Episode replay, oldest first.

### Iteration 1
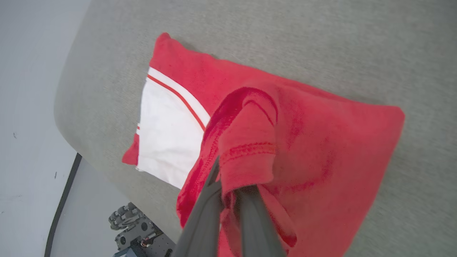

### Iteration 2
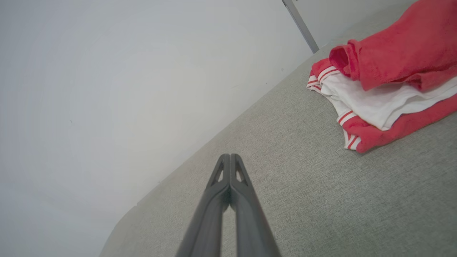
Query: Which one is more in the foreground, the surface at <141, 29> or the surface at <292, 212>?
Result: the surface at <292, 212>
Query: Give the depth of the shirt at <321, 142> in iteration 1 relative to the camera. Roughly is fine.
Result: 15 cm
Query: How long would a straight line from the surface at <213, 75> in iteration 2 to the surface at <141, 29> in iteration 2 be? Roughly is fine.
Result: 23 cm
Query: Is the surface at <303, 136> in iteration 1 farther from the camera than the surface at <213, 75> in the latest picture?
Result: no
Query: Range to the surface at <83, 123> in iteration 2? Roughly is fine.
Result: 58 cm
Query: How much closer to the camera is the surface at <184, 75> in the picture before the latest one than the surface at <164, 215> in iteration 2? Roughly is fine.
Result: 16 cm
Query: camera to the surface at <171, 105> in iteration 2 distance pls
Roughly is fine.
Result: 59 cm
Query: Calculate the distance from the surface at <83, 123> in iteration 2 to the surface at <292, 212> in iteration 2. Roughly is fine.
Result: 68 cm
